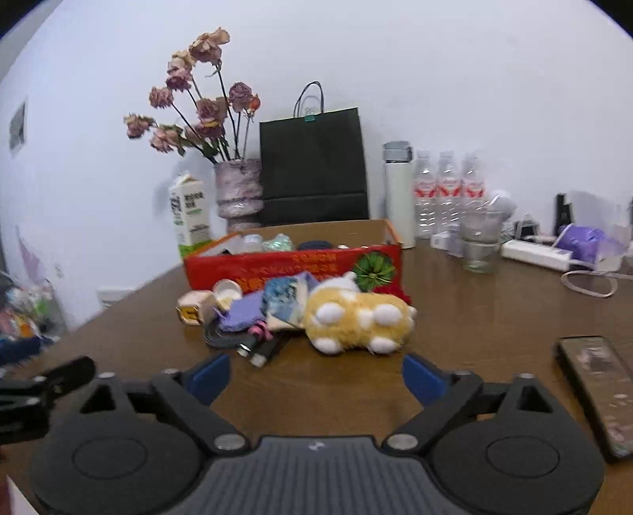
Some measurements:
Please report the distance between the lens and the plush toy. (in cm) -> Looks like 25.7 cm.
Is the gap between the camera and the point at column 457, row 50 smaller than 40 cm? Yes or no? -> No.
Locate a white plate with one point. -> I'd need a view that shows the white plate, and this one doesn't.
